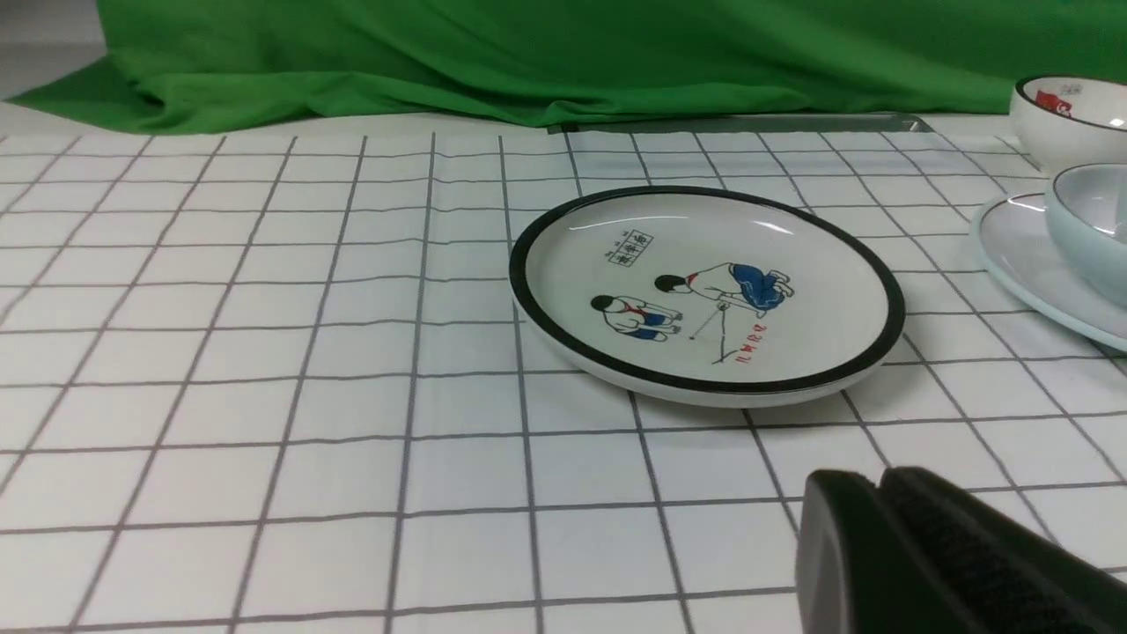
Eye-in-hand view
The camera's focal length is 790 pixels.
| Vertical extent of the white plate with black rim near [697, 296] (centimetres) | 2.4 |
